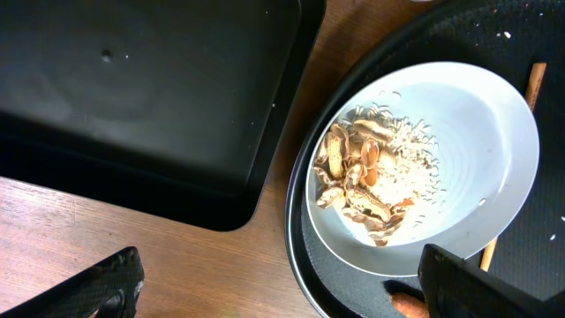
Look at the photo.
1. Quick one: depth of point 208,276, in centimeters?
28.1
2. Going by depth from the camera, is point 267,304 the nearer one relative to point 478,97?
No
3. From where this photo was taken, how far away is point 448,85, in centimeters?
21.9
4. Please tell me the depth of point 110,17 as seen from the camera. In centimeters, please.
19.8
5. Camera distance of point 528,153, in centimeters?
23.1
